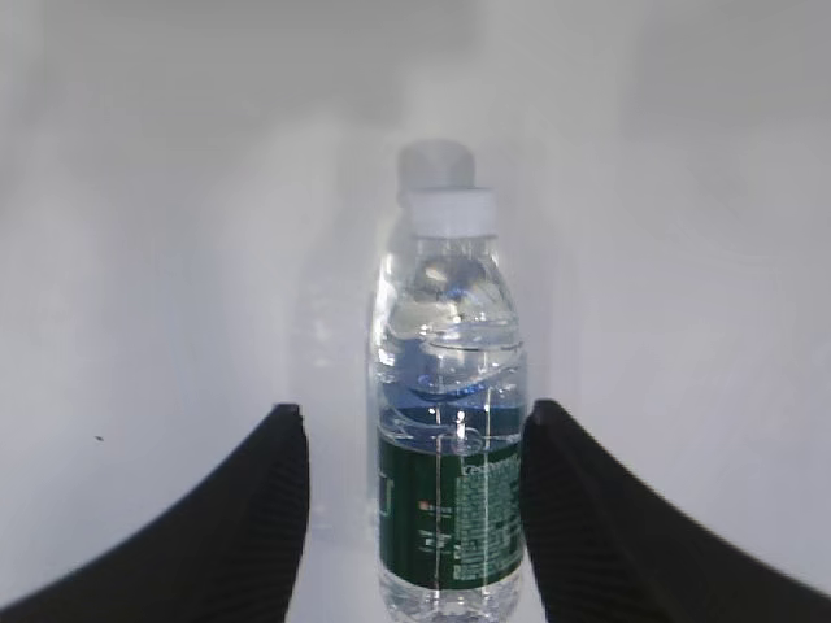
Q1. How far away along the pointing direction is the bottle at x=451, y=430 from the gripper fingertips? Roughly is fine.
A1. 9 centimetres

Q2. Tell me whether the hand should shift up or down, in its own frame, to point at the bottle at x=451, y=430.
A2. down

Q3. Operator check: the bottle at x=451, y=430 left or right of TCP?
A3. right

